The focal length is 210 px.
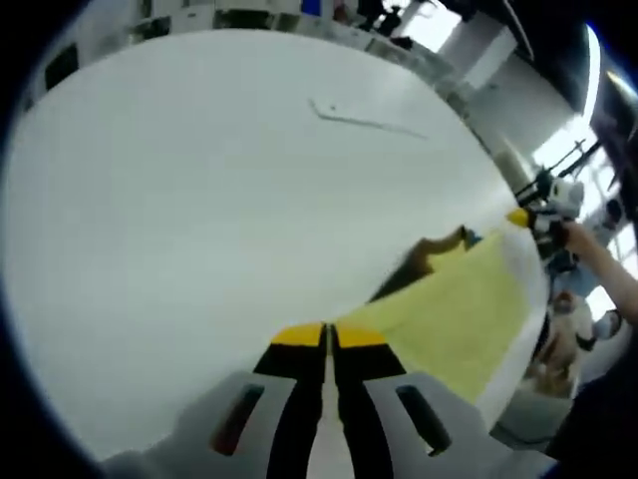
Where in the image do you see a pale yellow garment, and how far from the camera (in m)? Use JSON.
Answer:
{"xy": [464, 314], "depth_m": 0.202}

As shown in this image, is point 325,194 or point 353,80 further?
point 353,80

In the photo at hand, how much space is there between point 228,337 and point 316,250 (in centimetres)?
10.2

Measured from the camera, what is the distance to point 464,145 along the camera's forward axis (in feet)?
1.63

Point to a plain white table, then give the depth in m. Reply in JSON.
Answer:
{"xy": [199, 200], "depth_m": 0.162}

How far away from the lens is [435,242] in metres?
0.23

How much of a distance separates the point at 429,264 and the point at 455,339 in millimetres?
93

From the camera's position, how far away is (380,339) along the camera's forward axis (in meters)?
0.09

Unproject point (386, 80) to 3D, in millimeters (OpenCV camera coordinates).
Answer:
(181, -467, 506)

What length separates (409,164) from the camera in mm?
303

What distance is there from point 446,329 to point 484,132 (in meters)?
5.15

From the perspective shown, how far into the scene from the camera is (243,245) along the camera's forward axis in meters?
0.16

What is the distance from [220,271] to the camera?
14.5cm

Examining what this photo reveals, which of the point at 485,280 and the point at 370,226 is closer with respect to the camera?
the point at 370,226

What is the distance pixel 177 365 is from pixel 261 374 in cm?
10.0

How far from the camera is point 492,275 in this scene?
261 millimetres

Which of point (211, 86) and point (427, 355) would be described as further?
point (211, 86)

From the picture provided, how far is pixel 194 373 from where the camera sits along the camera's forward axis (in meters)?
0.10

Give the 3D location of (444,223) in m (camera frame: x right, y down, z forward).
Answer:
(0.169, -0.015, 0.272)
